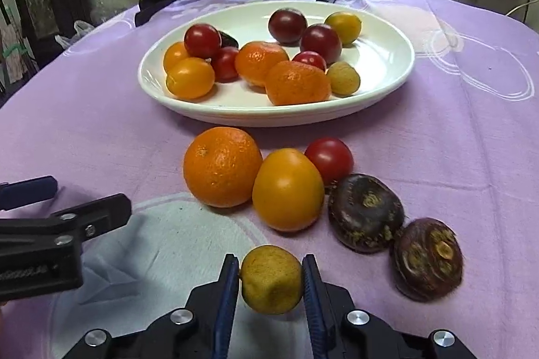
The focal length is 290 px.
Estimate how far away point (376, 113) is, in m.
0.209
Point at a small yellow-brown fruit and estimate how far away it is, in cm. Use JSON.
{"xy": [272, 280], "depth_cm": 11.0}
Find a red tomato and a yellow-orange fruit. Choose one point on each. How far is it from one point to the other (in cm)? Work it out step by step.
Red tomato: pixel (330, 158), depth: about 15.6 cm
Yellow-orange fruit: pixel (288, 190), depth: about 13.3 cm
Offset in the image plane: about 3.0 cm
Depth offset = 15.6 - 13.3 = 2.3 cm
Distance = sqrt(offset in the image plane^2 + depth offset^2) = sqrt(3.0^2 + 2.3^2) = 3.8 cm
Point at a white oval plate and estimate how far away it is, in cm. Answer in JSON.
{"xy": [391, 59], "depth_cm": 23.2}
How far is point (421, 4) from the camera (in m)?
0.344
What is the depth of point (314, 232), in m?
0.154
